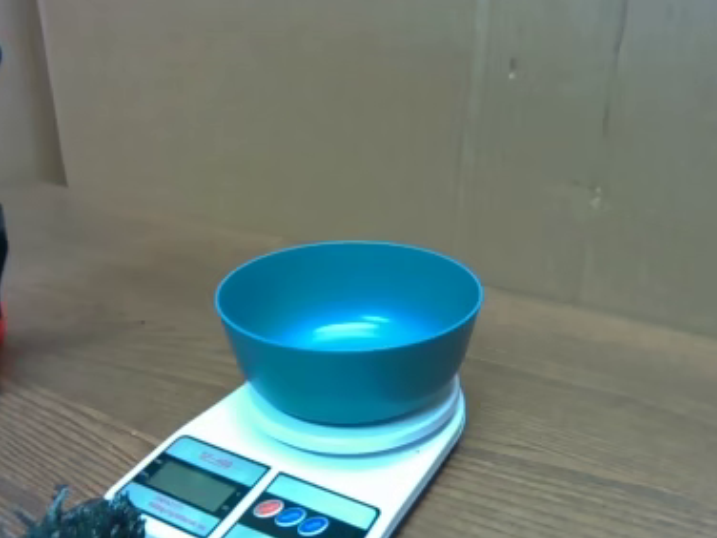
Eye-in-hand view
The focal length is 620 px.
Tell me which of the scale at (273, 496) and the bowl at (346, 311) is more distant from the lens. The bowl is further.
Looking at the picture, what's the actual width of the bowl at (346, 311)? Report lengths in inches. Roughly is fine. Roughly 5 inches.
